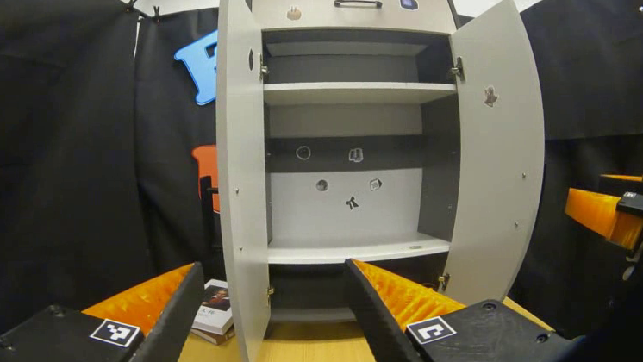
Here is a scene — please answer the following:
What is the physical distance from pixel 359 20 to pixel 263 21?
0.192 m

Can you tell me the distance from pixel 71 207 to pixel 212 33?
0.896 metres

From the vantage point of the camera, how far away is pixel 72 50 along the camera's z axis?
0.508 metres

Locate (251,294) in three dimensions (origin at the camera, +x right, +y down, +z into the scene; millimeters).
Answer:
(-91, 184, 350)

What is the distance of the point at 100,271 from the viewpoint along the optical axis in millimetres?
718

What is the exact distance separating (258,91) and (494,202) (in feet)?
1.488

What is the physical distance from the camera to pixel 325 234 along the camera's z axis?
2.439 feet

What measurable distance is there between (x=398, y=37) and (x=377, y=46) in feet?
0.246

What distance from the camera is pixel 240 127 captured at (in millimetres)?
311

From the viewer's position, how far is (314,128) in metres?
0.705

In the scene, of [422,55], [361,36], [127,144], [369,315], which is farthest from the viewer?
[127,144]

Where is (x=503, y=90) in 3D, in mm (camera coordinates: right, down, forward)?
(301, -149, 350)

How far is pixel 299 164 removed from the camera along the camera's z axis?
0.713 m

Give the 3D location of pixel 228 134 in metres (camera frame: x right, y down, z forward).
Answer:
(-0.094, -0.053, 0.266)

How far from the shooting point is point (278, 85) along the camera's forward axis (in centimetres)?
46.0

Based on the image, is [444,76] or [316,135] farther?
[316,135]

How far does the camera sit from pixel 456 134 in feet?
1.777

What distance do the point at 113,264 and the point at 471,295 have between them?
44.41 inches

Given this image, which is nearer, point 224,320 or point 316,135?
point 224,320

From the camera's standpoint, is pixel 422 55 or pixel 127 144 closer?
pixel 422 55

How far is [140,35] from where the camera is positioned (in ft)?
2.629

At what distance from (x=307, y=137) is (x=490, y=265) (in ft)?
1.799

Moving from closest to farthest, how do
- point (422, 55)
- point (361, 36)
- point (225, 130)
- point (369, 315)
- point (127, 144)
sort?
point (369, 315)
point (225, 130)
point (361, 36)
point (422, 55)
point (127, 144)
